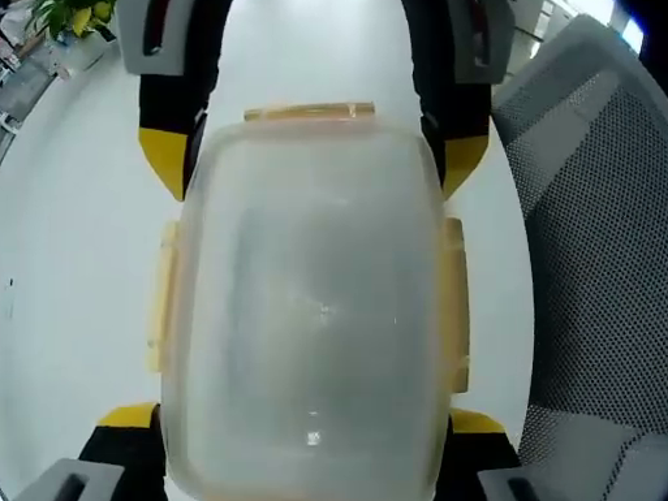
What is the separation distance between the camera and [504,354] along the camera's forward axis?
0.483 ft

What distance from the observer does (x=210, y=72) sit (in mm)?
68

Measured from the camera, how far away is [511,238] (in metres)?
0.17

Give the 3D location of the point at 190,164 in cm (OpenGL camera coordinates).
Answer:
(-5.4, 3.5, -9.3)

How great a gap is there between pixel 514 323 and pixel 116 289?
307 mm

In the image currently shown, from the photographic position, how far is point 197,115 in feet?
0.25

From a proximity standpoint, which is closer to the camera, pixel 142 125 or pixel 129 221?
pixel 142 125

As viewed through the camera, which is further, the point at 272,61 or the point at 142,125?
the point at 272,61

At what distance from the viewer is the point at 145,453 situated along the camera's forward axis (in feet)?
0.16

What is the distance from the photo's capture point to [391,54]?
25.2cm

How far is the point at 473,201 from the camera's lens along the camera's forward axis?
184 millimetres

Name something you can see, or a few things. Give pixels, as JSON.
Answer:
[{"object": "clear plastic food container", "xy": [309, 311]}, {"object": "white table", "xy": [61, 259]}, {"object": "grey mesh office chair", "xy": [621, 285]}]

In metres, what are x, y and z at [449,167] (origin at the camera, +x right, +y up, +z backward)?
(0.047, 0.035, -0.102)

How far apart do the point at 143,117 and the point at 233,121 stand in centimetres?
17.4

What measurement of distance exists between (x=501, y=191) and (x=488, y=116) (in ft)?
0.42

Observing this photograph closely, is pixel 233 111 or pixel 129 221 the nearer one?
pixel 129 221

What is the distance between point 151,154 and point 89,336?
20.4 cm

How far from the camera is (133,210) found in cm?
20.2
